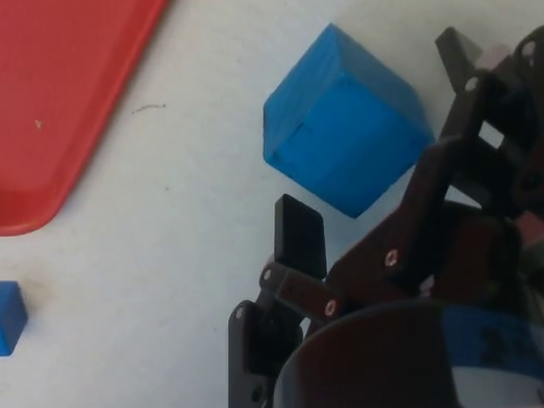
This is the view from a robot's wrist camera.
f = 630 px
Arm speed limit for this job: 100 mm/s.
What depth does the camera see the point at (x=230, y=291) at (centimetres)? Roughly is fine.
Answer: That's 35 cm.
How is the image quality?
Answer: The image is a little soft, but the scene is bright enough to see clearly.
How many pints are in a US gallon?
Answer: Eight pints
Distance of the point at (x=359, y=47) relative to the block at (x=344, y=136) (centimetres)? Roughly is fine.
Answer: It comes to 5 cm.
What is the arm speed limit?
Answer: The arm speed limit is 100 mm/s.
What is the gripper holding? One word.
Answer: Nothing
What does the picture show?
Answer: A robot gripper is over a pale surface with blue blocks and part of a red tray.
